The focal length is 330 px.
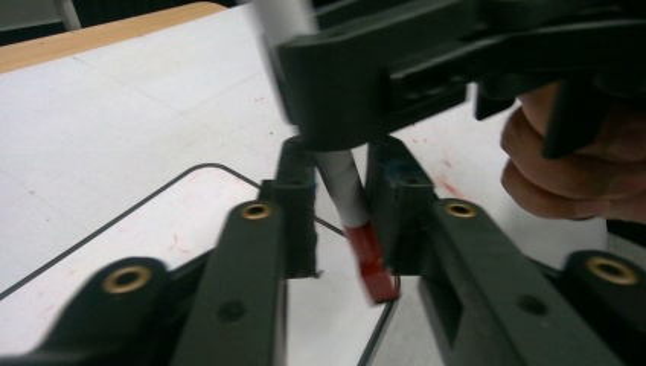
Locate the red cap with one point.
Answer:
(370, 263)

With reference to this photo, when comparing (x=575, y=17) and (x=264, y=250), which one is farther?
(x=575, y=17)

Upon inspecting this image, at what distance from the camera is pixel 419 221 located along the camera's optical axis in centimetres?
7.4

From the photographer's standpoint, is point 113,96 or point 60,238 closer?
point 60,238

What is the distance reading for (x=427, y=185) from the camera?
0.246ft

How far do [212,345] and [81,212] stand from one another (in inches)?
8.03

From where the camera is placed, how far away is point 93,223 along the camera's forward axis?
195 mm

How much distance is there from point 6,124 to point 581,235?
43.9cm

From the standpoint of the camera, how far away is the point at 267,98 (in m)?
0.323

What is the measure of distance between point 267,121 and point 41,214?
6.73 inches

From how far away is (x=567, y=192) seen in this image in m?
0.135

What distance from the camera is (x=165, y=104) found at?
0.292 metres

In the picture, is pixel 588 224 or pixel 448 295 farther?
pixel 588 224

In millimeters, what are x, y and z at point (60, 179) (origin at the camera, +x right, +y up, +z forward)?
(-173, 3, 215)

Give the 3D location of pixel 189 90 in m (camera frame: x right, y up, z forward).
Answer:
(-0.127, 0.088, 0.313)

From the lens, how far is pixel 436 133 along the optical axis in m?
0.320

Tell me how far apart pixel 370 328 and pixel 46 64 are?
36.9 centimetres

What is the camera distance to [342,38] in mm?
76
